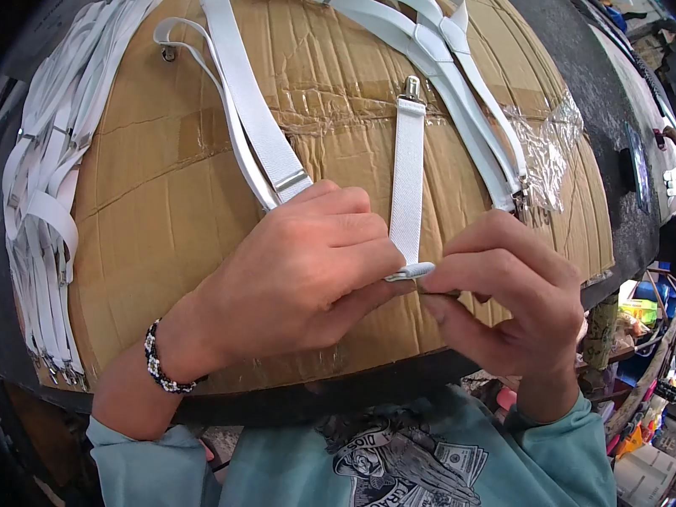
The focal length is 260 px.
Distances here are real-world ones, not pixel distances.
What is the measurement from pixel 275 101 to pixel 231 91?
0.041 metres

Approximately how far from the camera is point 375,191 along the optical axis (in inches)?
7.80

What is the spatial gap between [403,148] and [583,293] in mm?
298

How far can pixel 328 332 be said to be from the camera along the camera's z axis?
0.137 m

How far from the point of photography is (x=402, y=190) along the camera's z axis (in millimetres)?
195

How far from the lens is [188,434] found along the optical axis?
19.4cm

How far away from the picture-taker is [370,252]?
0.390 feet

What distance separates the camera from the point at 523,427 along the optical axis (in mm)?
190

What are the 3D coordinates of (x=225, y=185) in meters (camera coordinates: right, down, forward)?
(-0.091, -0.055, 0.190)

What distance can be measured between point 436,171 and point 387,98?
0.080 metres

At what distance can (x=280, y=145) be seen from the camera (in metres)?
0.185

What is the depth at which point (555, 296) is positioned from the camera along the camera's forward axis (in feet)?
0.265

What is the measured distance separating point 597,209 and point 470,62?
0.248 metres

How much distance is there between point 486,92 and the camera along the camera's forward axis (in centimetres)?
19.6

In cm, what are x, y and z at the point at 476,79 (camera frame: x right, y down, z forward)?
(13.8, -18.1, 19.5)

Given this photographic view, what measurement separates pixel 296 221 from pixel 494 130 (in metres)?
0.223

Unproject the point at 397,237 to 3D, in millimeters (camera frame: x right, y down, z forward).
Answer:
(46, -12, 196)

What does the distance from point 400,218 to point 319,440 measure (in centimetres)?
23.3
